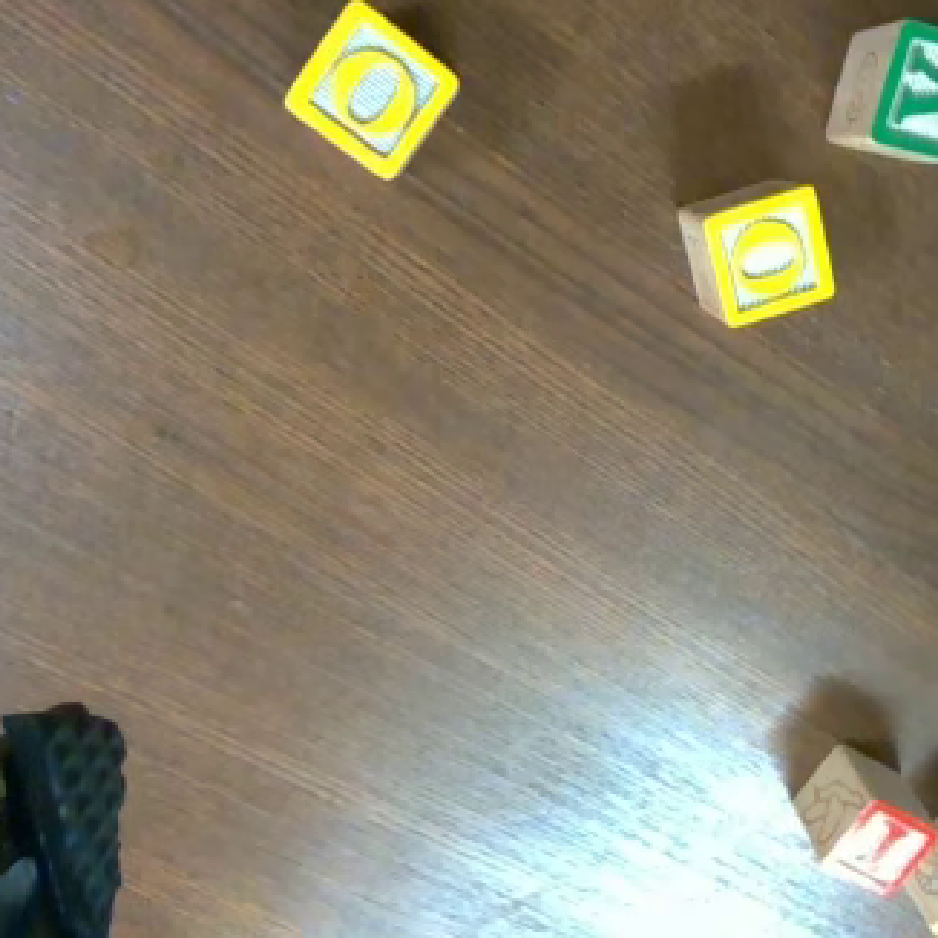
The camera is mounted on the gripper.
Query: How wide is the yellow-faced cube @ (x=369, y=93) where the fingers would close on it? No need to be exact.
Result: roughly 3 cm
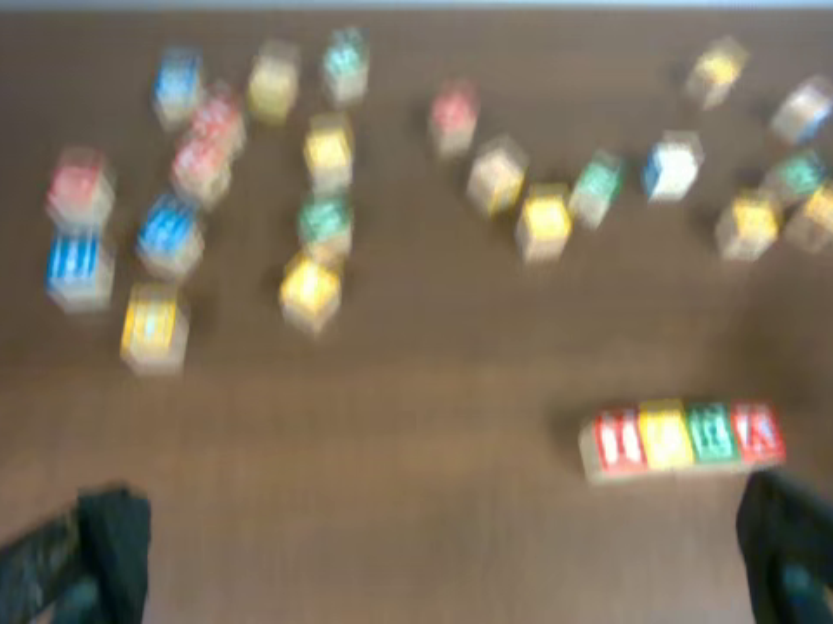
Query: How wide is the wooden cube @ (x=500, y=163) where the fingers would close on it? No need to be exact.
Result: roughly 4 cm
